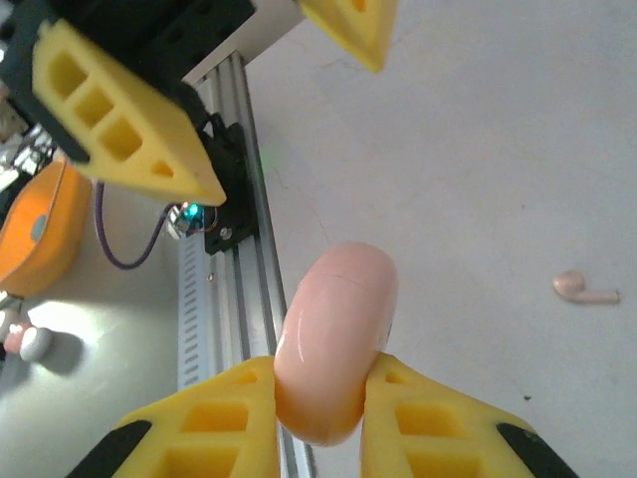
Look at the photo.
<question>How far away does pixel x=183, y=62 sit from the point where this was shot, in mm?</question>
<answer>156 mm or so.</answer>
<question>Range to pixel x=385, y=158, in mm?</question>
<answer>Pixel x=385, y=158 sits about 365 mm away.</answer>
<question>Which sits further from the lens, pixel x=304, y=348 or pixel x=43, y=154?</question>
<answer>It's pixel x=43, y=154.</answer>
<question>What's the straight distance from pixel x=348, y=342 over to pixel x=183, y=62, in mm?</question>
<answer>135 mm</answer>
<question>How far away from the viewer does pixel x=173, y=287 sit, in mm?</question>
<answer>Roughly 453 mm.</answer>
